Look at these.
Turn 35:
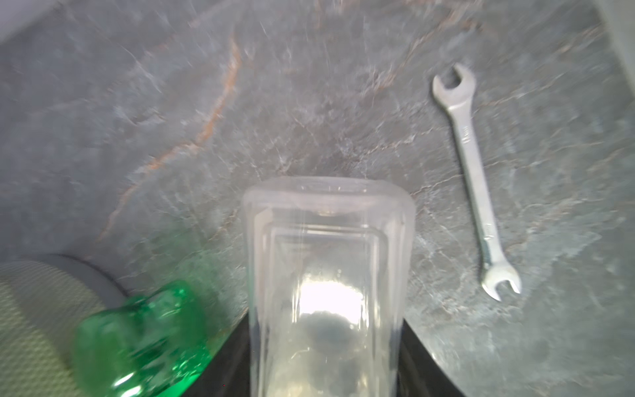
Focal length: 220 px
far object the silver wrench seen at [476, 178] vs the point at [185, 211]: the point at [185, 211]
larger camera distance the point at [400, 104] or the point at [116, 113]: the point at [116, 113]
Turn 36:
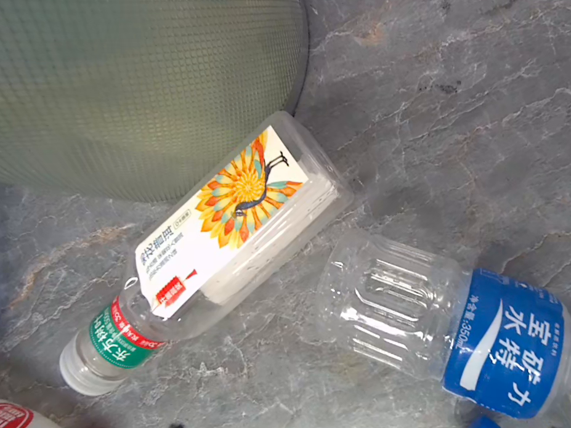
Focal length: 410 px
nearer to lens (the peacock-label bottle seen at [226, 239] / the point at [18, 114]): the point at [18, 114]
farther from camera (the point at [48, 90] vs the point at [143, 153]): the point at [143, 153]
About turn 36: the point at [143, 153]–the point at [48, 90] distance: 6cm
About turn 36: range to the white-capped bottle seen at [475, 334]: 18cm
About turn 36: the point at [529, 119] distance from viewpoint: 24cm
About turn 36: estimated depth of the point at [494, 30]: 26cm
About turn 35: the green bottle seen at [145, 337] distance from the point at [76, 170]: 15cm
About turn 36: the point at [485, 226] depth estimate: 24cm
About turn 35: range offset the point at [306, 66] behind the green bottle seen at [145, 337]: 3cm
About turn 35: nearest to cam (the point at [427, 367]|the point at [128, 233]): the point at [427, 367]
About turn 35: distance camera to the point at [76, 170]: 19cm
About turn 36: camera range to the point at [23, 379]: 36cm
